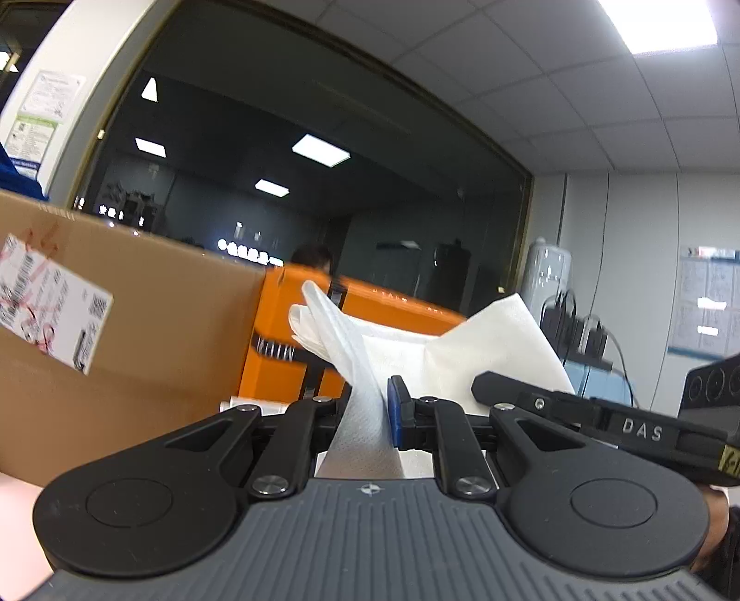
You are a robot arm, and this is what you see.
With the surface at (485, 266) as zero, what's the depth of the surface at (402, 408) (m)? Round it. -3.2
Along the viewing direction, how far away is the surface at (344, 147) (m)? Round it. 3.5
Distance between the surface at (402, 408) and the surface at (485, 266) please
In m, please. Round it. 3.4
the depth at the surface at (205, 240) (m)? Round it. 3.0
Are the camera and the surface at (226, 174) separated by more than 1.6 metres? Yes.
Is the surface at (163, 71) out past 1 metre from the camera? Yes.
